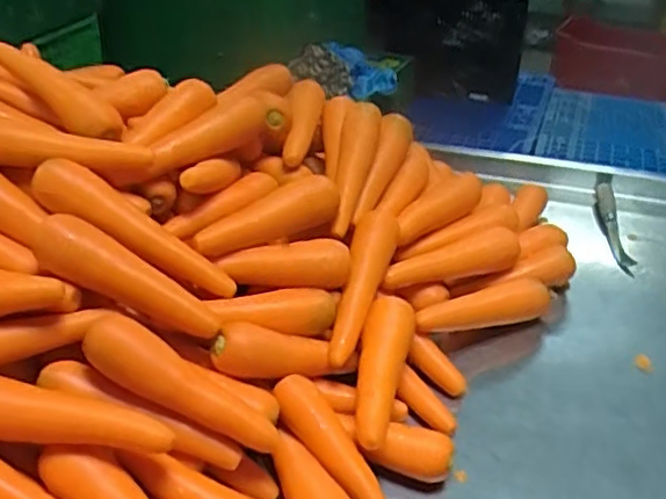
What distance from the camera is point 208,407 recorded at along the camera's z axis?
23.76 inches

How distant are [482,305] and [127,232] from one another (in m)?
0.411

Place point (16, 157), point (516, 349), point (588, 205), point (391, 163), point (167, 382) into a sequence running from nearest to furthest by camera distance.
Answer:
point (167, 382) < point (16, 157) < point (516, 349) < point (391, 163) < point (588, 205)

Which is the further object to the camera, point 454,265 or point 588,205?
point 588,205

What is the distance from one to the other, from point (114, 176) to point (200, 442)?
31.7 cm

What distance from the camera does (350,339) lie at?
726 mm

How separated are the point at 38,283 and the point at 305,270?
0.871 ft

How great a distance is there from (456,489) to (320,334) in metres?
0.200

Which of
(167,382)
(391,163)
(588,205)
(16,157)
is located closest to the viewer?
(167,382)

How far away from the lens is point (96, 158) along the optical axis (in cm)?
74.9

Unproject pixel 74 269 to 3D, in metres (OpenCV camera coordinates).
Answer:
(-0.239, 0.019, 0.652)

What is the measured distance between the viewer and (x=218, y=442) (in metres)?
0.605

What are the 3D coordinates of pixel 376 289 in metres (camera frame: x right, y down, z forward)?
(0.049, 0.045, 0.785)

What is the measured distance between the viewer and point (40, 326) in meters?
0.620

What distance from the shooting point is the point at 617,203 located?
1143 millimetres

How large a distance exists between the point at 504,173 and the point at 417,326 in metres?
0.519

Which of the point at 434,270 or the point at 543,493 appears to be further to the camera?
the point at 434,270

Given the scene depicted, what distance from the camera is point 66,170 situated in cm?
71.8

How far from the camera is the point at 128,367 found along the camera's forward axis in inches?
23.37

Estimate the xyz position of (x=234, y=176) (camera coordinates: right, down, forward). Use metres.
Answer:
(-0.118, -0.087, 0.847)

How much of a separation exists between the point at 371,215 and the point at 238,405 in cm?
31.0

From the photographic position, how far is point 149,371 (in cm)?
59.6

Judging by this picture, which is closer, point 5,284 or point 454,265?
point 5,284
